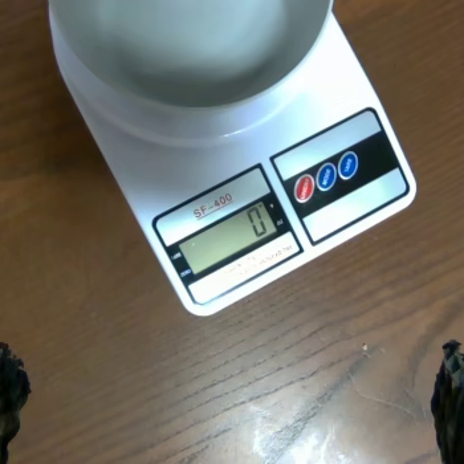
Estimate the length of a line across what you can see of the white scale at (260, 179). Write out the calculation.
Physical size ≈ 14.9 cm
Opposite edges: (114, 173), (350, 49)
Size in pixels = √((350 − 114)² + (173 − 49)²) = 267 px
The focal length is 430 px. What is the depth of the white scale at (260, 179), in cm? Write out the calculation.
Distance from the camera = focal length × physical size ÷ size in pixels = 430 × 14.9 ÷ 267 = 24.0 cm
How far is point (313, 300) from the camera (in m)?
0.258
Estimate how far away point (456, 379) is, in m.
0.091
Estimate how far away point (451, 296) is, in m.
0.266
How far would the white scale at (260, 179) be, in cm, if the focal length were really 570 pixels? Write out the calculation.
Distance from the camera = focal length × physical size ÷ size in pixels = 570 × 14.9 ÷ 267 = 31.8 cm
